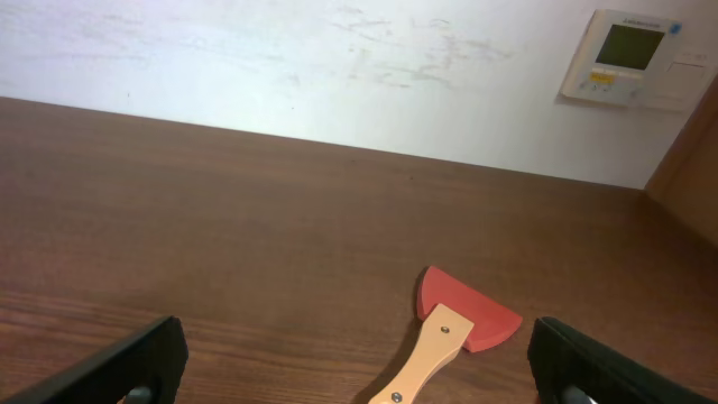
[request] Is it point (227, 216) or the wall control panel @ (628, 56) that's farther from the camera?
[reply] wall control panel @ (628, 56)
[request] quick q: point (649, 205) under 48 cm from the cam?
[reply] No.
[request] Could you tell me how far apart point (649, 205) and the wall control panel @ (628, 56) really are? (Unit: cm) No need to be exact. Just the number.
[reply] 25
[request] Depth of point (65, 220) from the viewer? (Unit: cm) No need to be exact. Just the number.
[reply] 36
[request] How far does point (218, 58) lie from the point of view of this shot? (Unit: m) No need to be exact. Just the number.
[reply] 0.56
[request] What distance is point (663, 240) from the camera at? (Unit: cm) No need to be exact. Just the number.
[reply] 52
